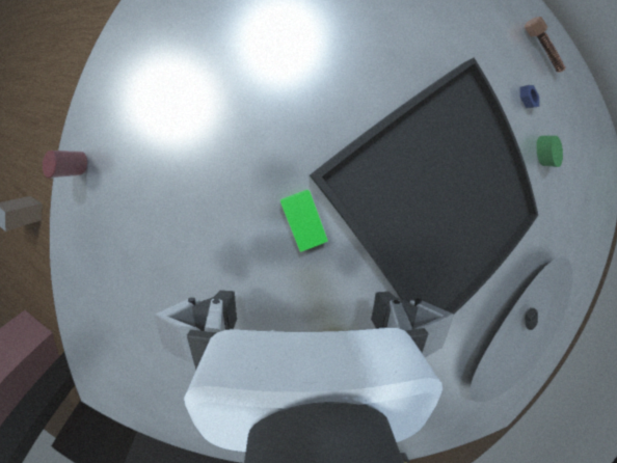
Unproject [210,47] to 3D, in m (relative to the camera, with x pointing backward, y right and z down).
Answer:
(-0.132, -0.071, -0.136)

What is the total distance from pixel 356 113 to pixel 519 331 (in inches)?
15.07

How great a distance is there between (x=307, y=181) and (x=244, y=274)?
3.28 inches

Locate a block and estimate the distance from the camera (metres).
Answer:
(303,220), 0.158 metres

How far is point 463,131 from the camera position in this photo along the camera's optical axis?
0.547ft

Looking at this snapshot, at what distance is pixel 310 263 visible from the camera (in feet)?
0.59

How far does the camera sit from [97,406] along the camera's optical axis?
0.20 meters

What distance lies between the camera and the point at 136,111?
136 mm

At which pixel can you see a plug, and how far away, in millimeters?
(531,319), 222 millimeters

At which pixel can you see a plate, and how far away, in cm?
(521, 341), 25.7 cm

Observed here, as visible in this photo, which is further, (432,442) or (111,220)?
(432,442)

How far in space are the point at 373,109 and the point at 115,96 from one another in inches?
8.06

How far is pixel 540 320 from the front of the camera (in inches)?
10.06

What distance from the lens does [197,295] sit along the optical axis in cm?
17.6

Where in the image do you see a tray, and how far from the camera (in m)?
(435,190), 0.176 m

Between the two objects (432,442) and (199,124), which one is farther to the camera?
(432,442)

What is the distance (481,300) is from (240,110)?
0.30 metres

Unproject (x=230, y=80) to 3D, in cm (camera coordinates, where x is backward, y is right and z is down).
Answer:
(-14.1, -5.5, -10.6)

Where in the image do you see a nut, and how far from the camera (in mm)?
[527,97], 158 mm

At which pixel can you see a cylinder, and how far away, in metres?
[63, 163], 0.108 metres

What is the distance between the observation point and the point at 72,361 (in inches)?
7.04

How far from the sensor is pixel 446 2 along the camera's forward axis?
0.14 metres

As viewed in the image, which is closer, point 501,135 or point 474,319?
point 501,135
